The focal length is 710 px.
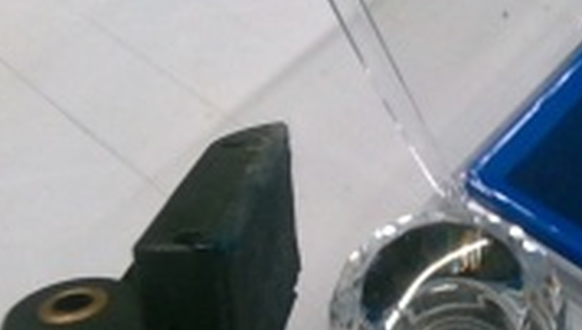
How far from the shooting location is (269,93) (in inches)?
8.91

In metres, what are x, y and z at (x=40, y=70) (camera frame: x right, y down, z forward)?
(-0.081, -0.031, 0.258)

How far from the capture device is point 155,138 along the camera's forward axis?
22.7 centimetres

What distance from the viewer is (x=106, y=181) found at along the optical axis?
0.726 feet

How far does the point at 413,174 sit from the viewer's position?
19.5 centimetres

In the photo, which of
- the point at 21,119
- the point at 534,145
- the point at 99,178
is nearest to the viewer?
the point at 534,145

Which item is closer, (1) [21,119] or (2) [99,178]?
(2) [99,178]

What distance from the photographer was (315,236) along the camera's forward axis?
19.1 cm

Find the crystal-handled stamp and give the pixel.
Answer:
[449, 325]

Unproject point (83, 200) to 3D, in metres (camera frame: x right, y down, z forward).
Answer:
(-0.058, 0.011, 0.219)

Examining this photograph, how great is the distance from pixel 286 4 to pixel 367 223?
94 mm

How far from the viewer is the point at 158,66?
0.245m

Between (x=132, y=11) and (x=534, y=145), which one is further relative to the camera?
(x=132, y=11)

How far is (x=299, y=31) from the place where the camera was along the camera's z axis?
24.0cm

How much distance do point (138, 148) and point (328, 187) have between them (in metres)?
0.062

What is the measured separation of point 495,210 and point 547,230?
0.014m

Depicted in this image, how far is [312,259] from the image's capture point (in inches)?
7.36

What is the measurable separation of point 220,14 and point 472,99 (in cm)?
9.5
